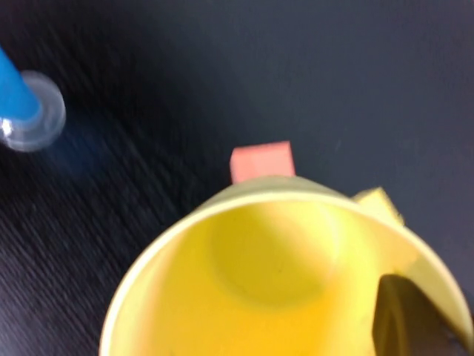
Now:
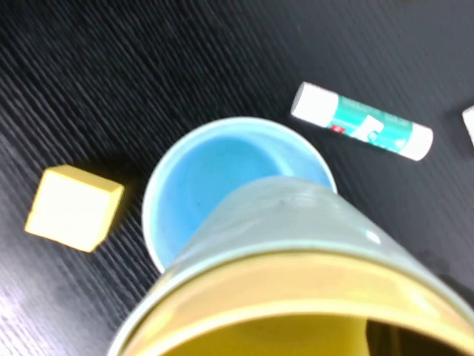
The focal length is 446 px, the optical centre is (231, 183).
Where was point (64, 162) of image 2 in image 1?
out of view
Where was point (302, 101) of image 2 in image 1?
out of view
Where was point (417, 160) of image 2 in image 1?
out of view
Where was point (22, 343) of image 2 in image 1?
out of view
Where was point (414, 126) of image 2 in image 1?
out of view
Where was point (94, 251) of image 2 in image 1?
out of view
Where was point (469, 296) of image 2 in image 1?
out of view
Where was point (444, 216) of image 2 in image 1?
out of view
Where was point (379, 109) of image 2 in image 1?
out of view
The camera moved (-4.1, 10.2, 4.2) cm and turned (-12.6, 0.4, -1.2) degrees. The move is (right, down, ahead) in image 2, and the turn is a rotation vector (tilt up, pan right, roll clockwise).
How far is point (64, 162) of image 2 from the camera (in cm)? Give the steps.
Same point in image 1: out of view, so can't triangulate
Estimated depth ~ 27.6 cm
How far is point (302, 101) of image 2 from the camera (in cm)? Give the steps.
Same point in image 1: out of view, so can't triangulate
Estimated depth ~ 26.6 cm
